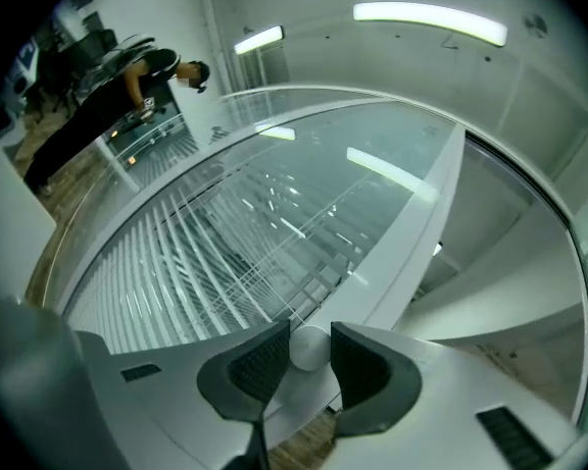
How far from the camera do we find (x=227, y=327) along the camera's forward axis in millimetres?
139

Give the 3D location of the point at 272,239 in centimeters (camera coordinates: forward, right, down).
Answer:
(19.5, -2.8, 0.5)

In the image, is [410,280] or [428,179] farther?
[428,179]

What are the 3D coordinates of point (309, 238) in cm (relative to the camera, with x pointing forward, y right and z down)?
(18.6, 1.9, 0.4)

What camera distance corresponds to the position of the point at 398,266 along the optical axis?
0.123m

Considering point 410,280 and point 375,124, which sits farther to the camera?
point 375,124

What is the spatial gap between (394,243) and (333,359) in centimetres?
12.3

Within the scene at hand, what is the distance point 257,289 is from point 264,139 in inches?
14.47

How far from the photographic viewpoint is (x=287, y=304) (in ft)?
0.462

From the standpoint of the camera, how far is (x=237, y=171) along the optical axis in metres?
0.300

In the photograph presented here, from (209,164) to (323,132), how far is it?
0.958ft

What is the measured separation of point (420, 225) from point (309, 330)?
0.533 feet

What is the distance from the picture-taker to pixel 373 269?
128 millimetres

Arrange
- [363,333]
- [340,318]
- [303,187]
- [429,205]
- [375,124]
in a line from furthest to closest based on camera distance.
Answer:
[375,124] → [303,187] → [429,205] → [340,318] → [363,333]

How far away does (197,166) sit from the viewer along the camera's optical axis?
326mm

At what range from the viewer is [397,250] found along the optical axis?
0.436 feet

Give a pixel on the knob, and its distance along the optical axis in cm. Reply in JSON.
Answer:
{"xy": [308, 348], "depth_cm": 9.9}

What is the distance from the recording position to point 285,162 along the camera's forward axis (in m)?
0.296
